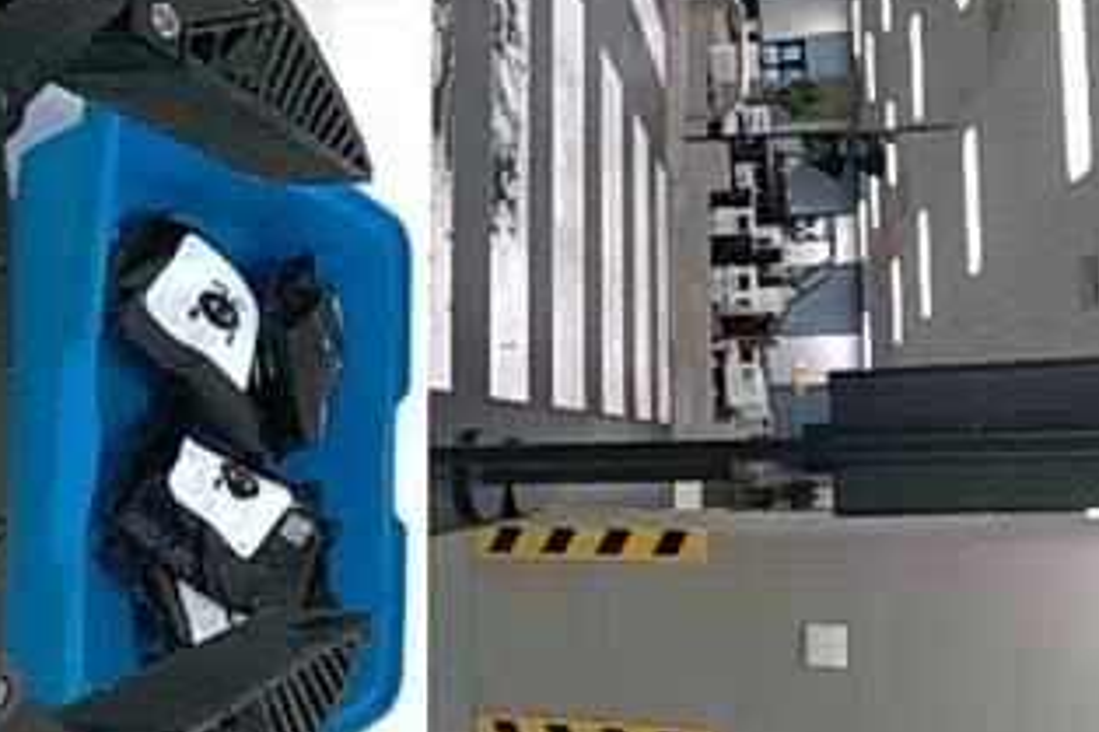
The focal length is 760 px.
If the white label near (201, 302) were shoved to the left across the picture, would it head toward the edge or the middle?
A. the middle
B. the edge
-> B.
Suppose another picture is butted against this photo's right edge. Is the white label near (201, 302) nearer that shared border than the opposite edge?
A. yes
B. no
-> B.
